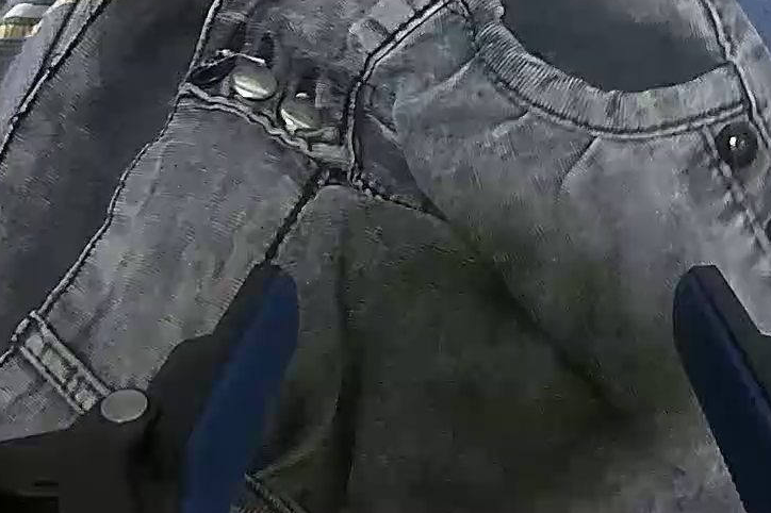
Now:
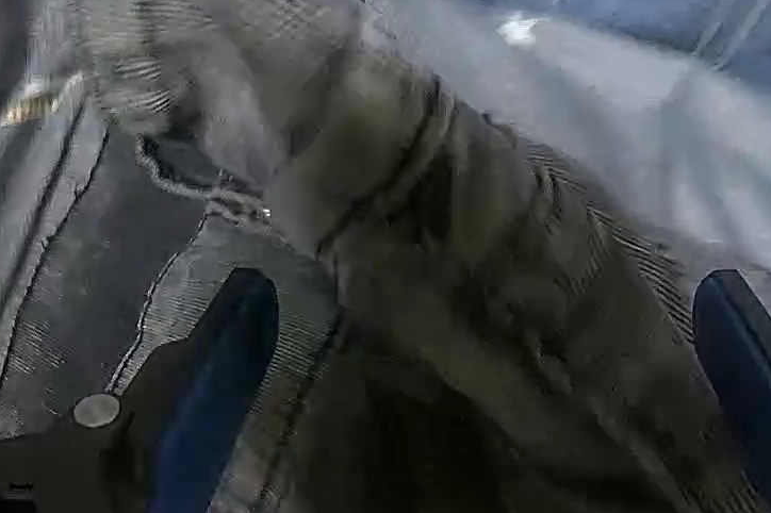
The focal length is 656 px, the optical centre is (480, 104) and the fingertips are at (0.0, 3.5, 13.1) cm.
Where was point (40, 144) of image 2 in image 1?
[21, 61]
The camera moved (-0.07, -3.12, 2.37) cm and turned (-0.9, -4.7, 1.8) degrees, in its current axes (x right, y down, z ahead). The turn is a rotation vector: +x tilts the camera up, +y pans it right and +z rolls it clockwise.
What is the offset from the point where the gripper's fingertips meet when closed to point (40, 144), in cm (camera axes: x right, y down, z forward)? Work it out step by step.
Same point in image 1: (21, 61)
Lens distortion: too large to triangulate
Depth ≈ 21.1 cm
Right of the camera ≈ -16.9 cm
Down from the camera ≈ 1.5 cm
Offset = (right, down, depth) - fingertips = (-16.9, 1.5, 21.1) - (0.0, 3.5, 13.1) = (-16.9, -2.0, 8.0) cm
Between the fingers? no
